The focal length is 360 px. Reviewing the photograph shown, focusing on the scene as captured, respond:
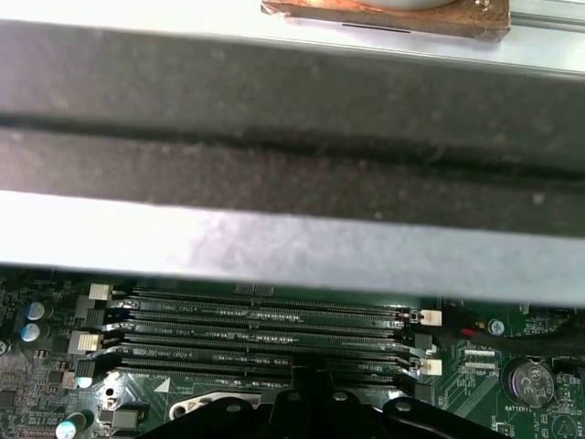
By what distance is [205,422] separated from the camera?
85mm

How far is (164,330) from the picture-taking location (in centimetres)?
16.4

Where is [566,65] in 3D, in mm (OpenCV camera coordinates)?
(182, -106, 238)

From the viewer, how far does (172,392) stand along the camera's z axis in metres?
0.160

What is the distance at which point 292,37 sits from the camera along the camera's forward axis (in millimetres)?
227

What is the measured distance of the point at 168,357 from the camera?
162mm

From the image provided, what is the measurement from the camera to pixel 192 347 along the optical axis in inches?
6.42

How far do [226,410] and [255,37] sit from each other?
0.691 feet

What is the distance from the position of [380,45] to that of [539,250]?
0.236 metres

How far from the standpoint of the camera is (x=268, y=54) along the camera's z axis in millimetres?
27

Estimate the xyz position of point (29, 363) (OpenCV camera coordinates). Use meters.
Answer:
(-0.117, 0.062, 0.159)

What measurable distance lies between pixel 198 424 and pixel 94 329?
0.093 metres

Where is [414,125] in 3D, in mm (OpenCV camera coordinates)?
(9, -8, 28)

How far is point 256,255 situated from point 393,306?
158mm

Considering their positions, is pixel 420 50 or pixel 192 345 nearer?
pixel 192 345

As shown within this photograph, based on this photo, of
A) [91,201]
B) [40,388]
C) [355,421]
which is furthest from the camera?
[40,388]

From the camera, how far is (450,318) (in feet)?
0.520

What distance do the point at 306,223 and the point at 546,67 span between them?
0.287m

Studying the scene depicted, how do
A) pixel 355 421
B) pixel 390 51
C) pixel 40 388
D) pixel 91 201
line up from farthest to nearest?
pixel 390 51 > pixel 40 388 > pixel 355 421 > pixel 91 201

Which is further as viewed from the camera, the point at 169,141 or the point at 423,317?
the point at 423,317

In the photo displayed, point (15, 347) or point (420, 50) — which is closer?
point (15, 347)

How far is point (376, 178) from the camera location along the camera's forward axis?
2.8 cm
